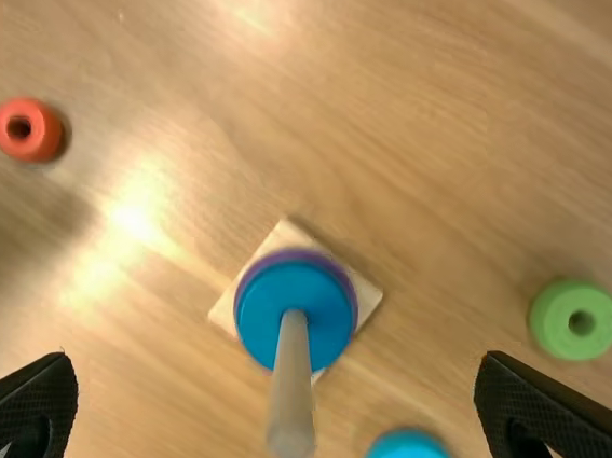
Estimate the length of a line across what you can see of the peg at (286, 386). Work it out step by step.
True span ≈ 1.4 cm
Edges: (271, 386), (311, 386)
Apparent span = 311 - 271 = 40 px
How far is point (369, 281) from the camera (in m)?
0.292
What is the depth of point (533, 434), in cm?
7.5
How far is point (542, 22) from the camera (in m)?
0.279
